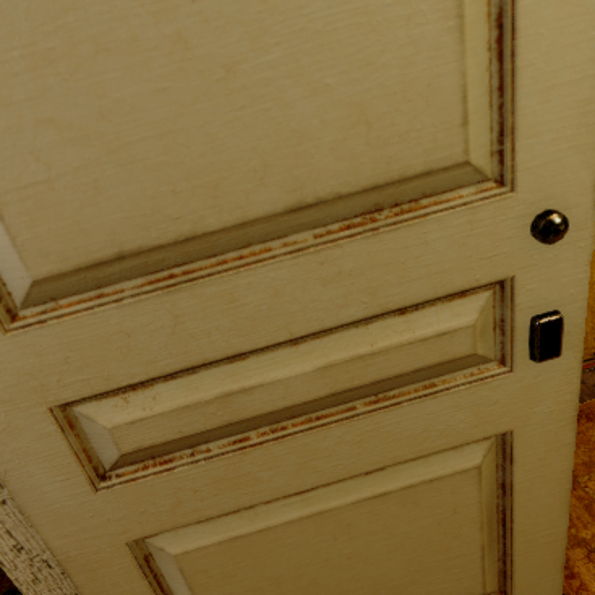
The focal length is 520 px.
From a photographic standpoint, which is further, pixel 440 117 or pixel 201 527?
pixel 201 527

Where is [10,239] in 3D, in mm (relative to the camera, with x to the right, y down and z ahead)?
(-410, -83, 717)

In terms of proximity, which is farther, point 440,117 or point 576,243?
point 576,243

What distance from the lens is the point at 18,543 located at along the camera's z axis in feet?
3.33

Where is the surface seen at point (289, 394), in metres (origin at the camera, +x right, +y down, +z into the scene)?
(-0.02, 0.18, 0.94)

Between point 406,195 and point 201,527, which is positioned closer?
point 406,195

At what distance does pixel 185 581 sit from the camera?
1118 millimetres

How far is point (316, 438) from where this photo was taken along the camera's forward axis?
1004 millimetres

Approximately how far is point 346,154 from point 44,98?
412 millimetres

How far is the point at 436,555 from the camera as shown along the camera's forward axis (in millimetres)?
1246

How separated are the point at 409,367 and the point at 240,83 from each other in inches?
22.5

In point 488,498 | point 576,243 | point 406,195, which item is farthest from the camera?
point 488,498

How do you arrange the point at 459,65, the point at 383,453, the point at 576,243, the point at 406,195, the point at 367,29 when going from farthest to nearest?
the point at 383,453, the point at 576,243, the point at 406,195, the point at 459,65, the point at 367,29

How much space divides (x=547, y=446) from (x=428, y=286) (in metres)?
0.52

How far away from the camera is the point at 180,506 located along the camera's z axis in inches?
39.9

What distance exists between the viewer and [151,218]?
29.3 inches

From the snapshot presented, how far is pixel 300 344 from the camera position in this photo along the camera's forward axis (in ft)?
3.02

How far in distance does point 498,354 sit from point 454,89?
20.3 inches

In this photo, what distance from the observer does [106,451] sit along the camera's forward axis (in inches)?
36.6

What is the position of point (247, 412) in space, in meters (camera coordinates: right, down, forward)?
(-0.09, 0.21, 0.94)

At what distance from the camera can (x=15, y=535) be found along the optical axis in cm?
100

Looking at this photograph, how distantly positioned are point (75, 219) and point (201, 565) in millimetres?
793

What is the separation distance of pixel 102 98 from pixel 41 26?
0.33ft
